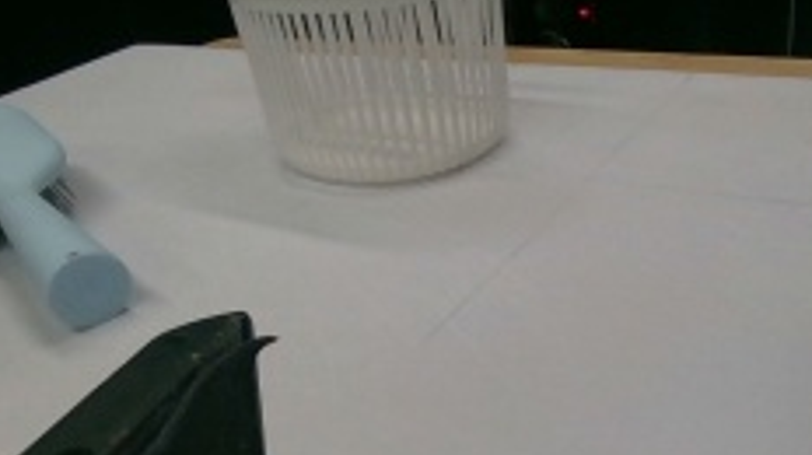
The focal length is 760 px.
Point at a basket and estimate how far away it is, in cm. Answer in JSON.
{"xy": [376, 64], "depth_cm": 32.2}
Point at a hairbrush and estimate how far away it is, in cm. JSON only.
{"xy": [8, 194], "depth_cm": 33.1}
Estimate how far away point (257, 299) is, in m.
0.291
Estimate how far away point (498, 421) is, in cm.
21.8
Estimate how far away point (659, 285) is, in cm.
26.5
